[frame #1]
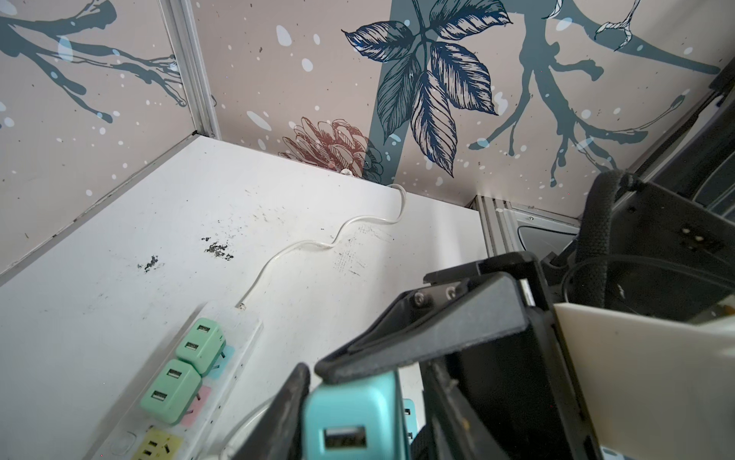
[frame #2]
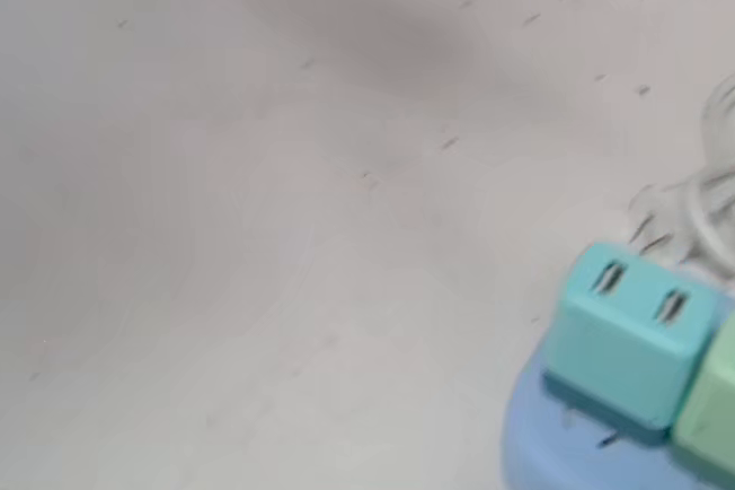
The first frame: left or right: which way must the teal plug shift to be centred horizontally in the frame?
right
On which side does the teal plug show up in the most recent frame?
right
